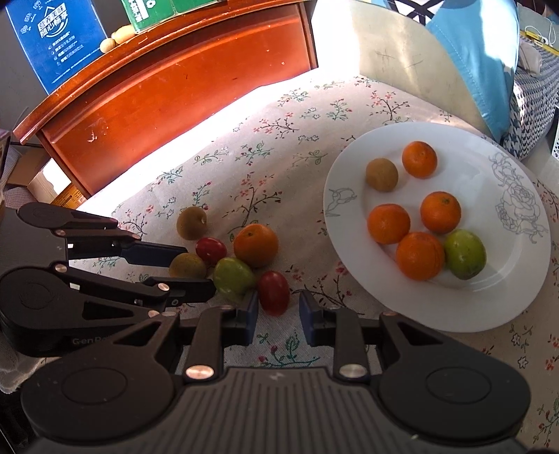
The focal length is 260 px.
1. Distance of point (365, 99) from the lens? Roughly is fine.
29 cm
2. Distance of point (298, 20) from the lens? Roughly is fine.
31 cm
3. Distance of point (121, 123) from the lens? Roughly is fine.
30 cm
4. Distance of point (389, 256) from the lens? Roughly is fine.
16 cm
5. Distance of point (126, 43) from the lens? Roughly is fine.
22 cm
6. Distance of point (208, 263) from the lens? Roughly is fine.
20 cm
